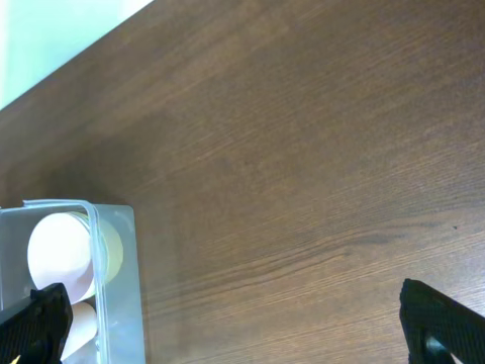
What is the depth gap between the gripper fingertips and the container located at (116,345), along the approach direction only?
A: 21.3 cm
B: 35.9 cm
A

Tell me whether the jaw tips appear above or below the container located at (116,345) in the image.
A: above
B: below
A

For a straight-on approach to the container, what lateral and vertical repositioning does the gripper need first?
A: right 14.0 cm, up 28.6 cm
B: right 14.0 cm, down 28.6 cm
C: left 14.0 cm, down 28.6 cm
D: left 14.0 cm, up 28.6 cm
C

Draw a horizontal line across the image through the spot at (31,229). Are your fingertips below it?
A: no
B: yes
B

